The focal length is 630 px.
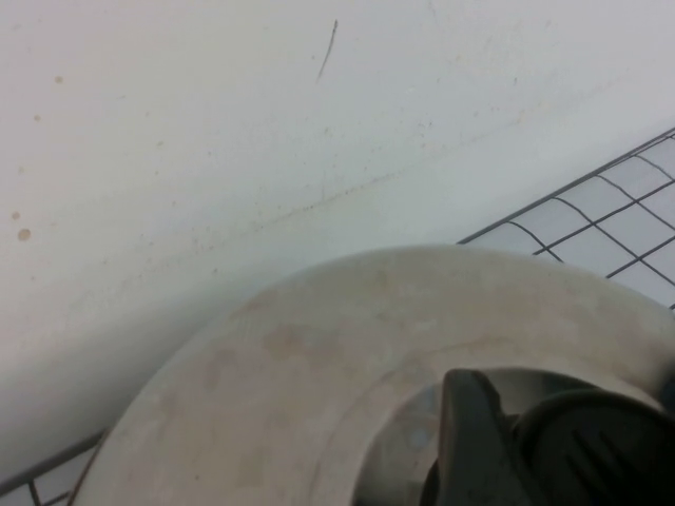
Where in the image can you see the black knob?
(590, 448)

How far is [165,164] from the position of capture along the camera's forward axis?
0.938 ft

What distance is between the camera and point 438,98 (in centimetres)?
39.1

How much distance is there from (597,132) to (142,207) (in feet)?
1.38

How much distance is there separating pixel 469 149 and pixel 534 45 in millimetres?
77

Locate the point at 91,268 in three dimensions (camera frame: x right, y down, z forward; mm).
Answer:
(-111, 3, 293)

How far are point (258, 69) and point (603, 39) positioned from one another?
30.0cm

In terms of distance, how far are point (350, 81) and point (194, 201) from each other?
0.338ft

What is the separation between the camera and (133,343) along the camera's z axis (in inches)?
13.51

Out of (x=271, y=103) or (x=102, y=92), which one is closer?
(x=102, y=92)

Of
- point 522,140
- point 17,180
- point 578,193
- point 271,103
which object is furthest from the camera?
point 578,193

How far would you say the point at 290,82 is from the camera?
30.7 cm

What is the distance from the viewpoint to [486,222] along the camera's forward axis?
1.744 feet

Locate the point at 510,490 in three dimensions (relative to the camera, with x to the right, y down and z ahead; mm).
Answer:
(20, 26, 72)

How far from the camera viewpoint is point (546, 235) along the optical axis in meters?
0.55

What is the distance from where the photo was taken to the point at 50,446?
330 mm

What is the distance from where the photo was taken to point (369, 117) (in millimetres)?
362

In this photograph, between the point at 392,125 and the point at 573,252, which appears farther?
the point at 573,252
